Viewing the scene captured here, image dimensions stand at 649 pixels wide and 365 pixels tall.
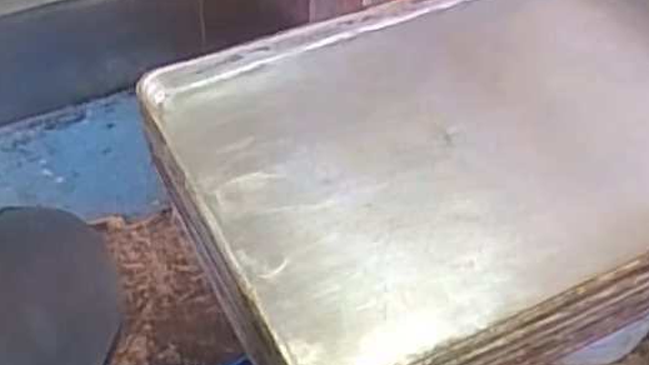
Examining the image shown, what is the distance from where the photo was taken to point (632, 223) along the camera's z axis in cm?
66.1

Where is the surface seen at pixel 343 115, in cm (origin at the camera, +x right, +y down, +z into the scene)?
(1.9, -6.8, 79.4)

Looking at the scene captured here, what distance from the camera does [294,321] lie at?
622 mm

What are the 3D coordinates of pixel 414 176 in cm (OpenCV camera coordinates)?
(8.5, -0.5, 73.9)

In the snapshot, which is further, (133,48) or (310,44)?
(133,48)

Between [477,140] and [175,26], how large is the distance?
1.797 ft

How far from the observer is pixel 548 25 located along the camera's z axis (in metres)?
0.896

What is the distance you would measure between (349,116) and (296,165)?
3.81 inches

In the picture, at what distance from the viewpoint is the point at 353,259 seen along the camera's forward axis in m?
0.667

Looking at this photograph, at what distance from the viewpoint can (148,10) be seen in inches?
45.07

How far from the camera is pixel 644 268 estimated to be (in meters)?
0.637

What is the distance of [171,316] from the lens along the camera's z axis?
974 mm

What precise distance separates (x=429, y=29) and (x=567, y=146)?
211 millimetres

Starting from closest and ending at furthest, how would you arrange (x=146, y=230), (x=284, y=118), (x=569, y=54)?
1. (x=284, y=118)
2. (x=569, y=54)
3. (x=146, y=230)

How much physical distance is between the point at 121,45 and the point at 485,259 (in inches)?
28.10

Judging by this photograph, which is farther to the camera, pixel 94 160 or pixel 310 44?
pixel 94 160

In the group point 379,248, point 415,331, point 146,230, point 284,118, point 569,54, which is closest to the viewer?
point 415,331

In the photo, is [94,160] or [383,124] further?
[94,160]

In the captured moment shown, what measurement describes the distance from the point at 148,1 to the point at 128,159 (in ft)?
0.757

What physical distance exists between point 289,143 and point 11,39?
55.8 cm

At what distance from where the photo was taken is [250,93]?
80.4 centimetres

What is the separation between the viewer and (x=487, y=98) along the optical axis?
83.1 cm

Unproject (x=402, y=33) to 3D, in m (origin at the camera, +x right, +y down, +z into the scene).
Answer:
(0.086, -0.165, 0.870)
